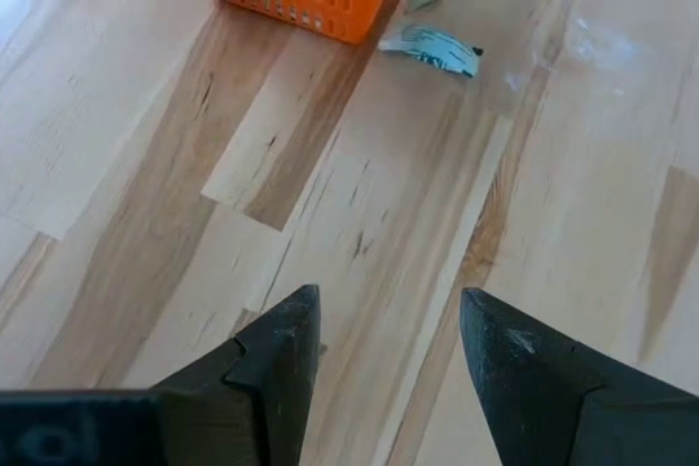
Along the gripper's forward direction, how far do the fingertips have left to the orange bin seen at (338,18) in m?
0.144m in the pointing direction.
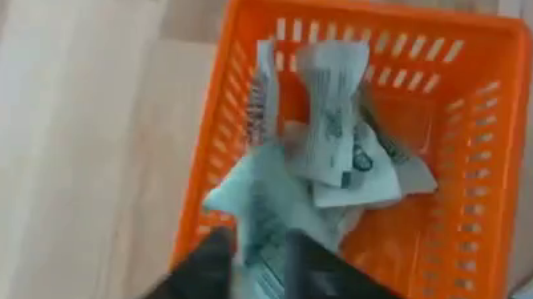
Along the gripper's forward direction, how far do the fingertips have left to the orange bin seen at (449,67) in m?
0.084m in the pointing direction.
